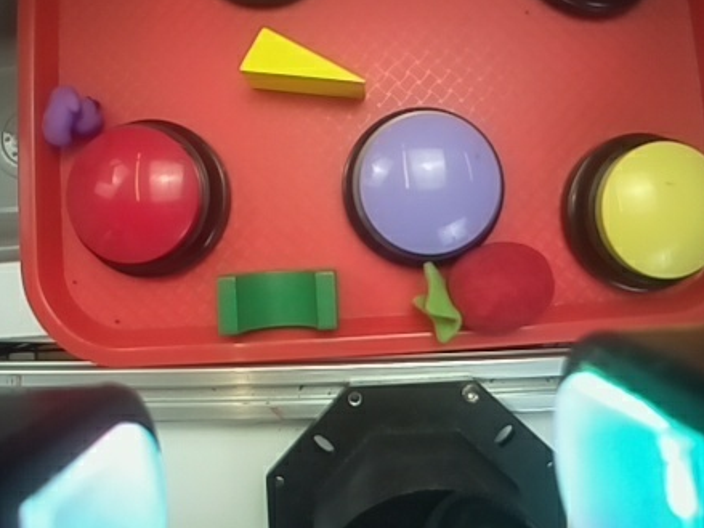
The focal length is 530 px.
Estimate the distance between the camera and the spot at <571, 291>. 0.294 m
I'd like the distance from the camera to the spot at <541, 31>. 0.297 m
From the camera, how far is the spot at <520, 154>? 0.296 m
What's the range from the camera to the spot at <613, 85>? 0.296 m
